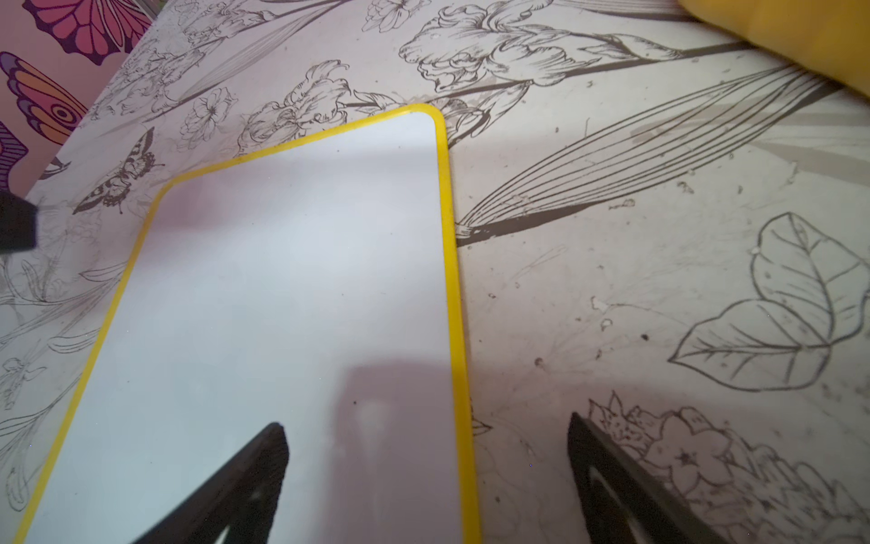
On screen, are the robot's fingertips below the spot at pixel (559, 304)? Yes.
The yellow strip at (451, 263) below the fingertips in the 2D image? No.
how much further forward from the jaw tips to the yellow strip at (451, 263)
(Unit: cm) The yellow strip at (451, 263) is 6.0 cm ahead.
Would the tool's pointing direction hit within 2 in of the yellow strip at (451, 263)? Yes.
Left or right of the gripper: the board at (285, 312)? Left for the board at (285, 312).
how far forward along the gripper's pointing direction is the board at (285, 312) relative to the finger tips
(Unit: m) 0.064 m from the fingertips.
